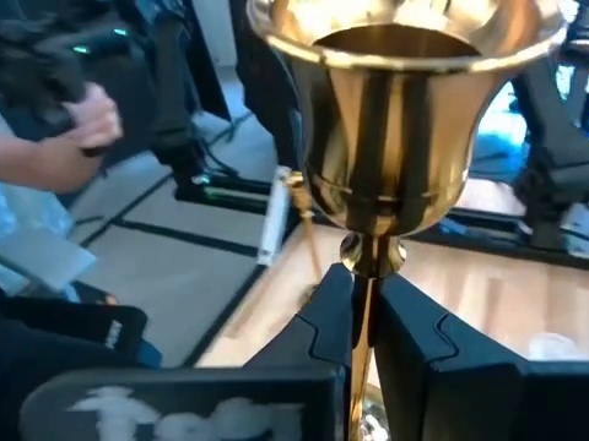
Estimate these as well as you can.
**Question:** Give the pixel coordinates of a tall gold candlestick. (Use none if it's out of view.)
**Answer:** (406, 116)

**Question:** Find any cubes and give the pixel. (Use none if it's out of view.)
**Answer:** none

